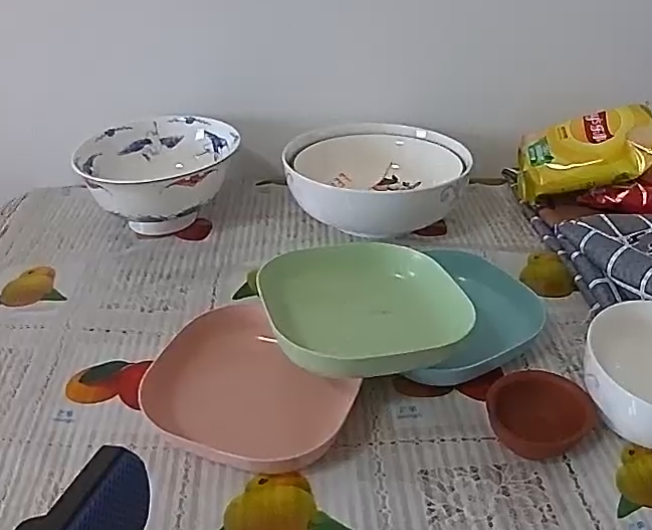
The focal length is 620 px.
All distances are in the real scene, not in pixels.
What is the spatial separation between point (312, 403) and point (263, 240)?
0.242 meters

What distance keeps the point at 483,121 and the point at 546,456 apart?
0.489 meters

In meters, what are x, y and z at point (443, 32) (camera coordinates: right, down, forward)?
(0.133, -0.274, 0.683)

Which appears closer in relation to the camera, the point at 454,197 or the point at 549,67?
the point at 454,197

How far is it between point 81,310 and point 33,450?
162 millimetres

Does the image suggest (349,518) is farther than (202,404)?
No

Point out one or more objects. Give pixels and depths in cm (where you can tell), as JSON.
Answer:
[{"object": "blue-patterned bowl", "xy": [158, 170]}, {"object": "large white bowl", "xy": [375, 178]}, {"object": "green plate", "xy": [362, 307], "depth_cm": 46.3}, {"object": "pink plate", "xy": [243, 397], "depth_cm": 41.6}, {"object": "teal plate", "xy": [498, 322], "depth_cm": 47.8}]

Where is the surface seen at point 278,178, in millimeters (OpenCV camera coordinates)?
(-59, -106, 756)

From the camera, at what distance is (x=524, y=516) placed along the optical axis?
1.085 feet

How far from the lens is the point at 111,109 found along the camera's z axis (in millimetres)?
701

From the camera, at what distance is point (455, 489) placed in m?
0.355

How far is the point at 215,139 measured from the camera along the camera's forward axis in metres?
0.675

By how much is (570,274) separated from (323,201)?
0.242m

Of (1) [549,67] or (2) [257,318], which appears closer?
(2) [257,318]

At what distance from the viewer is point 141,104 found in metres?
0.701

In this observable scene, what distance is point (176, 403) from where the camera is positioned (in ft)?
1.337

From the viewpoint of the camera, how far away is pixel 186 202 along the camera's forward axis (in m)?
0.593

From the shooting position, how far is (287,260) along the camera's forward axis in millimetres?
471
